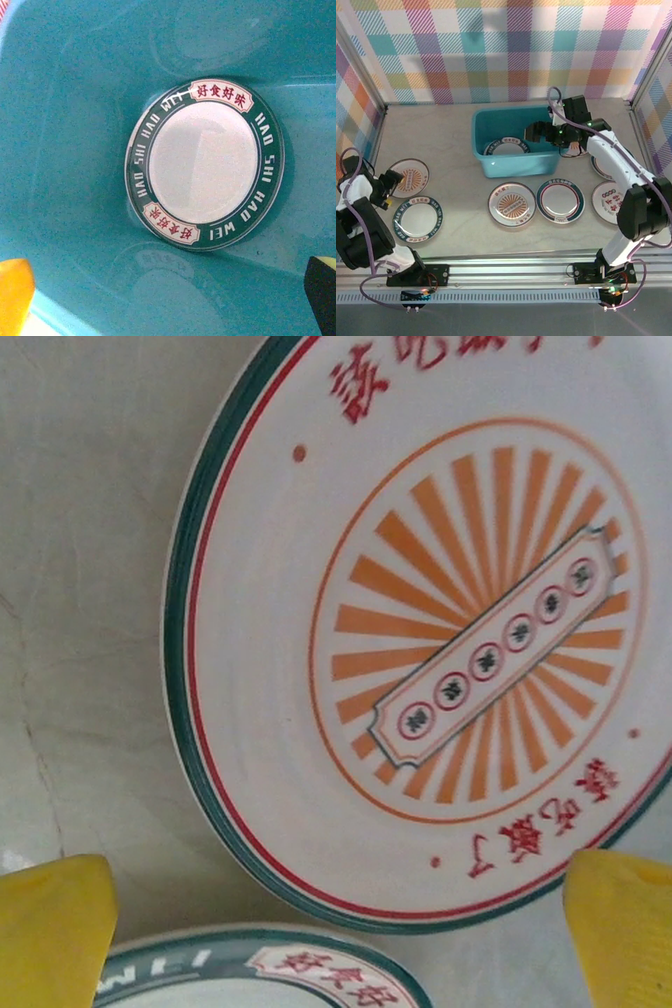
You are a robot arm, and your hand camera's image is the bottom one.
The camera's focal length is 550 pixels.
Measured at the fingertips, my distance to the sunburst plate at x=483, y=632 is 8.5 cm.
